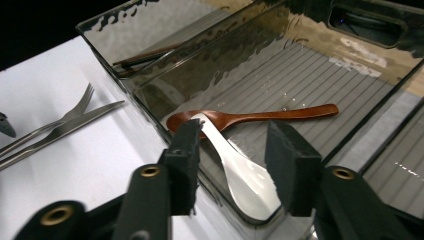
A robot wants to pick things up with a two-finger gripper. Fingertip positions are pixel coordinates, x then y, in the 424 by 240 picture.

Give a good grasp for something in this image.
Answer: [[83, 91], [97, 105]]

